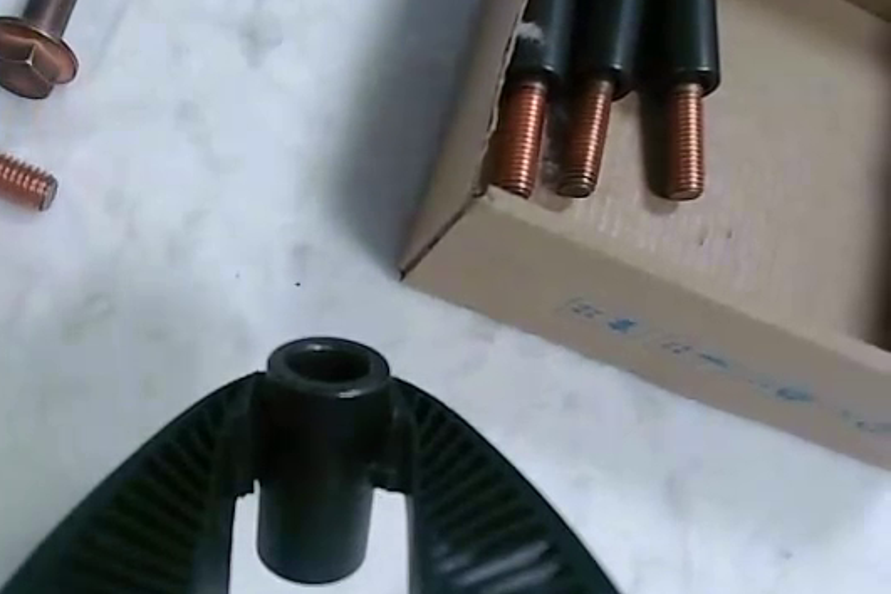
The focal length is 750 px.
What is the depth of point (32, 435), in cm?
16.0
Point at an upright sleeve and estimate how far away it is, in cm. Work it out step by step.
Position in the image: (319, 487)
Endpoints: (332, 338), (332, 583)
Size in pixels = 583 - 338 = 245 px
True size ≈ 4.2 cm
Distance from the camera = focal length * true size / size in pixels = 750 * 4.2 / 245 = 12.9 cm
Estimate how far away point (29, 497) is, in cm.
15.6
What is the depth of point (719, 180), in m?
0.214
